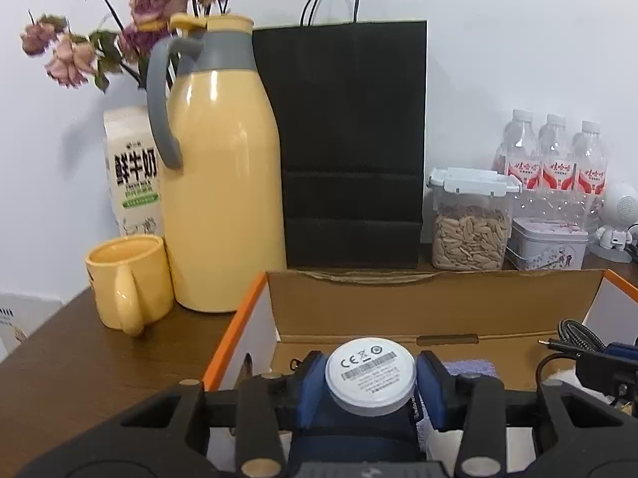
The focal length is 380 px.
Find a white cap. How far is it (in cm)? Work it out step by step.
Location: (370, 374)
Opposite edges: (325, 376), (415, 376)
Size in pixels = 415 − 325 = 90 px
Physical size ≈ 3.3 cm
Depth = focal length × physical size ÷ size in pixels = 380 × 3.3 ÷ 90 = 13.9 cm
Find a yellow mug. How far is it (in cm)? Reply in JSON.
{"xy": [127, 269], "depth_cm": 30.3}
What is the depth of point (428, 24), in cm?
48.1
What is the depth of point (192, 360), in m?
0.297
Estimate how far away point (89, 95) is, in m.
0.506
